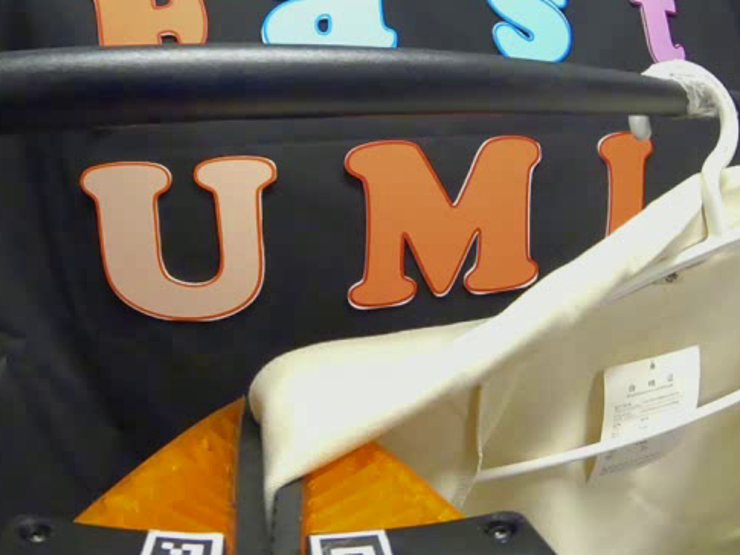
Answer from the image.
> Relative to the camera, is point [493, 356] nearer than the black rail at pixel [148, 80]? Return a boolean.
false
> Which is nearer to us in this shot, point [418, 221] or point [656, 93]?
point [656, 93]
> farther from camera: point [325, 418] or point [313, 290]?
point [313, 290]
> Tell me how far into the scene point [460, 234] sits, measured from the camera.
79.9 cm
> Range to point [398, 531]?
8.1 cm
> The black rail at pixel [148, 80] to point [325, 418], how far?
10.0 cm
